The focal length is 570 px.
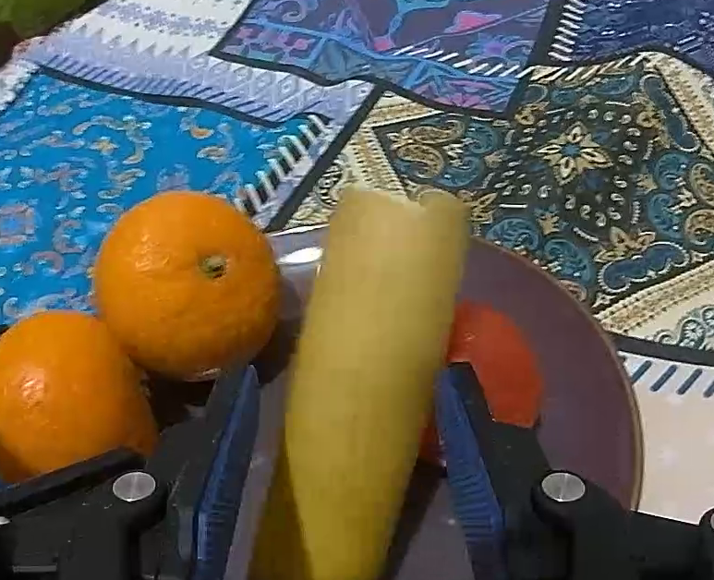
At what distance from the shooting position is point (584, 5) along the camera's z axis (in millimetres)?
333

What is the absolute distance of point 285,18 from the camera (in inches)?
13.71

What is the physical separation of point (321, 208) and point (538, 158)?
0.342 ft

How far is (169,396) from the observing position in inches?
7.81

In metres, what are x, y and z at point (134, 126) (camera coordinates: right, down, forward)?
(-0.137, -0.099, 0.322)

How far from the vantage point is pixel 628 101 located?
0.829ft

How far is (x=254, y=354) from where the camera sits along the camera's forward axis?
191 millimetres

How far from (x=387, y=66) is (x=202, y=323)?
218 millimetres

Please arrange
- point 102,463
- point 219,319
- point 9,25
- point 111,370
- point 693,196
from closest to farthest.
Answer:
point 102,463
point 111,370
point 219,319
point 693,196
point 9,25

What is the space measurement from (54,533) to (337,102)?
0.272 metres

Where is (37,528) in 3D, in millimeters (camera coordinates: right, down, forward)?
(-47, 37, 70)

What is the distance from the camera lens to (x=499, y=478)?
0.083m

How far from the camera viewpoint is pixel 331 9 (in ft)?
1.136

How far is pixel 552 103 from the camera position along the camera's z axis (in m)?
0.283

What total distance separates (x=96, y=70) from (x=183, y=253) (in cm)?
27.1

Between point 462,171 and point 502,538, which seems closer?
point 502,538

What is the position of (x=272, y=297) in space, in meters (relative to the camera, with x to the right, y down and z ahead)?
(-0.028, 0.003, 0.189)

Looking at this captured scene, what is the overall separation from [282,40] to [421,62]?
92mm

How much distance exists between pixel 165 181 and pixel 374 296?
0.698ft

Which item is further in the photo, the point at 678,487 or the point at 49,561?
the point at 678,487

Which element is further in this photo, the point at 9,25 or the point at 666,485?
the point at 9,25

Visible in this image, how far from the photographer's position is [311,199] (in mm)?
268

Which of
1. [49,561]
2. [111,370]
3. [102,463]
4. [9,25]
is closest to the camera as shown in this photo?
[49,561]
